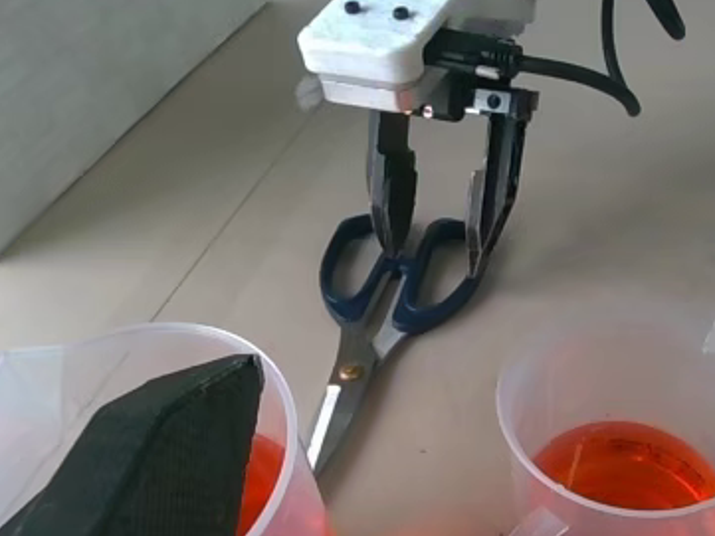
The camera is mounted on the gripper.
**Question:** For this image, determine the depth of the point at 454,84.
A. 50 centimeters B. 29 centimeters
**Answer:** B

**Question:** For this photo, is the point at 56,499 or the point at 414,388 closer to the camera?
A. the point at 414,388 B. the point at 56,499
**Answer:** B

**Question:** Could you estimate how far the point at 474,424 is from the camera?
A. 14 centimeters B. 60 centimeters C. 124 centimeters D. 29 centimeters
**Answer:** D

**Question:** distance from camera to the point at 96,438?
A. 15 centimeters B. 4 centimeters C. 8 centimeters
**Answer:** C

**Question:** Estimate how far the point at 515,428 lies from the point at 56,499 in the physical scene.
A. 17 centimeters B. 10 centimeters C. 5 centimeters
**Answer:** A

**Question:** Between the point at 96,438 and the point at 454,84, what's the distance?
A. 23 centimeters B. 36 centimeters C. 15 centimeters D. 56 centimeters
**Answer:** A

